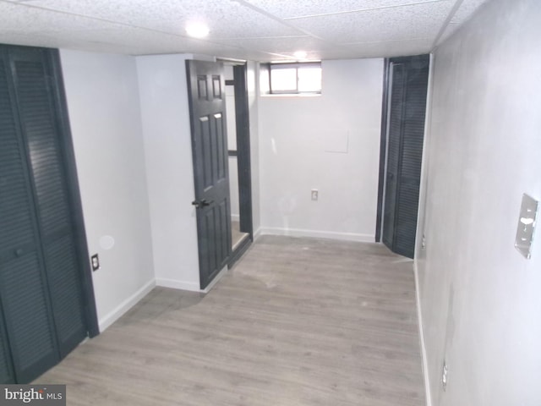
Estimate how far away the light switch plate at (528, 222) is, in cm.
99.9
